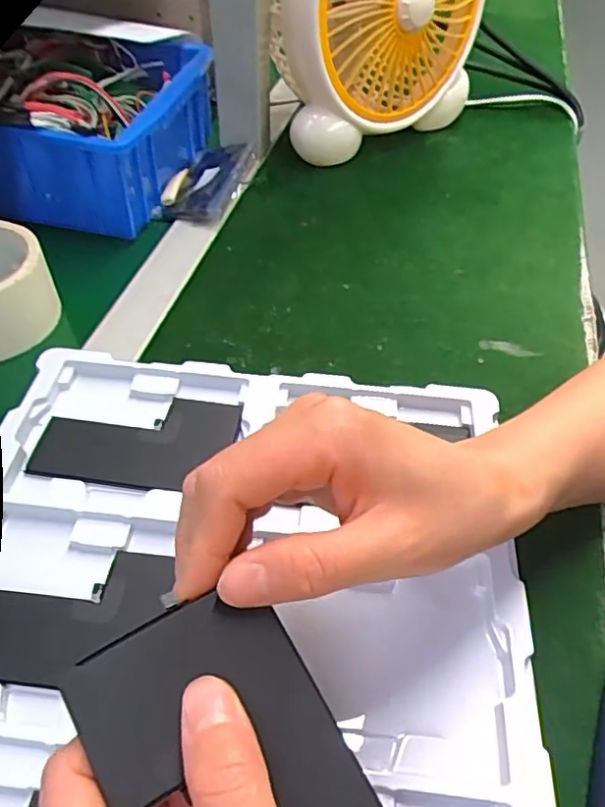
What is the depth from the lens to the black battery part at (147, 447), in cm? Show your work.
Edges: (43, 433), (234, 442)
Physical size across the view ~ 10.9 cm
Size in pixels = sqrt((234 - 43)**2 + (442 - 433)**2) = 191 px
Focal length ~ 600 px
Depth = focal length * physical size / size in pixels = 600 * 10.9 / 191 = 34.2 cm
